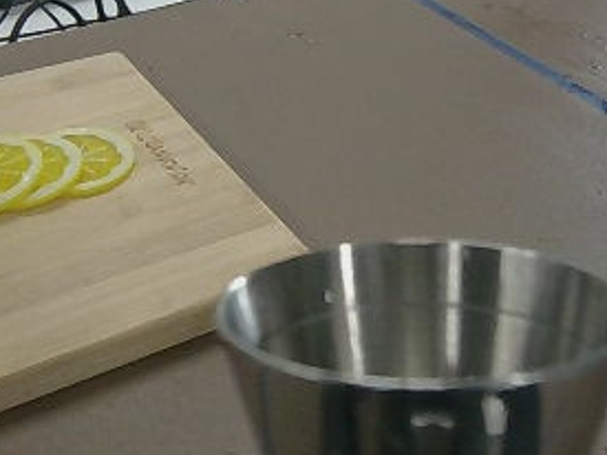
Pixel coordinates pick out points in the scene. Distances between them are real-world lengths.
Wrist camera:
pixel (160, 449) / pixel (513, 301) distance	275 millimeters
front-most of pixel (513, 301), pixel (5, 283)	pixel (513, 301)
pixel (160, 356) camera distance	436 millimeters
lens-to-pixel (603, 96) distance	616 millimeters
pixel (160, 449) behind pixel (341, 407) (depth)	290 millimeters
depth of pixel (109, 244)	467 millimeters
